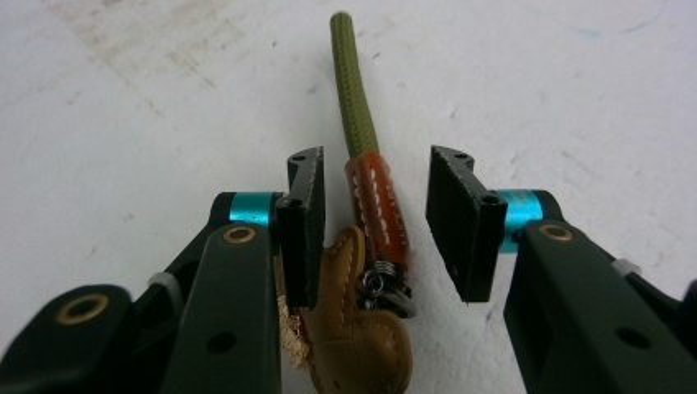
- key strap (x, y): (373, 192)
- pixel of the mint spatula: no mint spatula in this image
